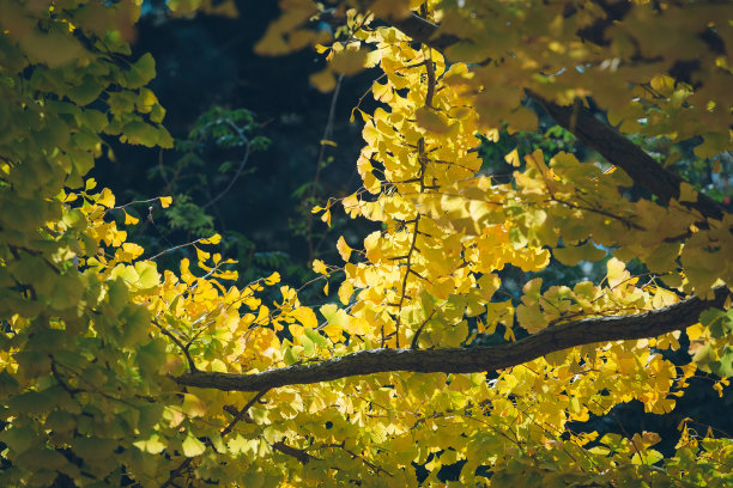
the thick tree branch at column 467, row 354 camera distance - 8.5 feet
